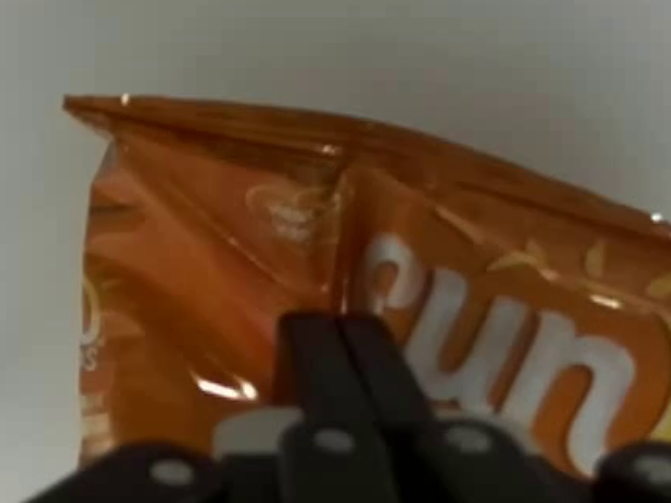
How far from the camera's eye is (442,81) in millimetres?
229

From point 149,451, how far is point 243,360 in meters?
0.058

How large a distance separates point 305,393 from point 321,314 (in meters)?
0.023

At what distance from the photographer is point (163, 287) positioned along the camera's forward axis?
0.585 feet

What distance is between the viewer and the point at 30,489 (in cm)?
22.7

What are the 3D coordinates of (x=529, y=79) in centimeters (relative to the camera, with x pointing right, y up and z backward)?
(3.6, 3.2, -22.9)

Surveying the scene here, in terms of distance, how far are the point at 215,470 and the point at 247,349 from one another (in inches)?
2.28

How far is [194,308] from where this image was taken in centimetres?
17.8

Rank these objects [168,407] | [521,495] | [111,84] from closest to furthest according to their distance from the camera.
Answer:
[521,495], [168,407], [111,84]

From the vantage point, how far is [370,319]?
167 mm

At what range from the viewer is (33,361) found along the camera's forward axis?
0.226 metres

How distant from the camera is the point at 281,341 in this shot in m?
0.162

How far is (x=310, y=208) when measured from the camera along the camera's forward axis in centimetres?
18.0

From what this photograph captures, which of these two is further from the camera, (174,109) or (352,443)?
(174,109)

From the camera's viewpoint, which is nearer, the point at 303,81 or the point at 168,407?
the point at 168,407

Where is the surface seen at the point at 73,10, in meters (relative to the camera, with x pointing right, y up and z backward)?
(-0.052, 0.048, -0.225)

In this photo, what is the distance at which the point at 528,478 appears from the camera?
0.412 feet

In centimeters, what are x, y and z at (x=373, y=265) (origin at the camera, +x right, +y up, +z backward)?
(0.5, -0.2, -18.1)

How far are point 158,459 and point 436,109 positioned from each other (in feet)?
0.413

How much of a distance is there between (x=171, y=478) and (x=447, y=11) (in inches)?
5.36

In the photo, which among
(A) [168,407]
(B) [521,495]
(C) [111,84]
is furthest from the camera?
(C) [111,84]
